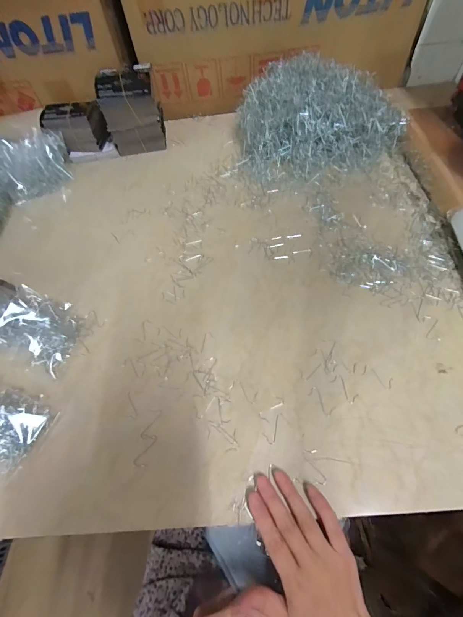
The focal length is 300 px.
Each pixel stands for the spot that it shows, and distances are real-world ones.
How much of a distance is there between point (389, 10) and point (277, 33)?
0.218 metres

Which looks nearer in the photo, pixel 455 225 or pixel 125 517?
pixel 125 517

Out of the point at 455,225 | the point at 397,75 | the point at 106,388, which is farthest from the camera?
the point at 397,75

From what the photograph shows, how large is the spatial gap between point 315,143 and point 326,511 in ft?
1.854

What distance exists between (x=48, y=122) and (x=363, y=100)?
60.1 cm

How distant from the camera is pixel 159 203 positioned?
0.561 meters

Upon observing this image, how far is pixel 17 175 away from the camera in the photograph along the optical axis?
583 mm

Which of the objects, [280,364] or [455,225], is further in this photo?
[455,225]

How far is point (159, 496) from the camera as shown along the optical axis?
326mm

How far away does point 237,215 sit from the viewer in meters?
0.528

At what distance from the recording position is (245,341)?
1.341ft

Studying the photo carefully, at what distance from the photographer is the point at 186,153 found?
634mm

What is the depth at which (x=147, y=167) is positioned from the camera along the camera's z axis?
618 millimetres

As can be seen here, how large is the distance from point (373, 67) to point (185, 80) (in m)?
0.410

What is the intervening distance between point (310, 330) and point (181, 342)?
6.97 inches

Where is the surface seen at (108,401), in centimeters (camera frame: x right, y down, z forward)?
(-15.3, 11.6, 37.8)

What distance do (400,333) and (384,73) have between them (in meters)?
0.629

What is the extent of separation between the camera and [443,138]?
0.590 meters

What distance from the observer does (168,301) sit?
452mm

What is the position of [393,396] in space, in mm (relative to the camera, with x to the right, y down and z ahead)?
(194, 106, 363)

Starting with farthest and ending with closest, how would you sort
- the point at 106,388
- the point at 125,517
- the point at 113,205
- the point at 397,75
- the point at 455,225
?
the point at 397,75 > the point at 113,205 > the point at 455,225 > the point at 106,388 > the point at 125,517

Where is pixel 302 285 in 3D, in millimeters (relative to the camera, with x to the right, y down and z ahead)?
(106, -34, 451)
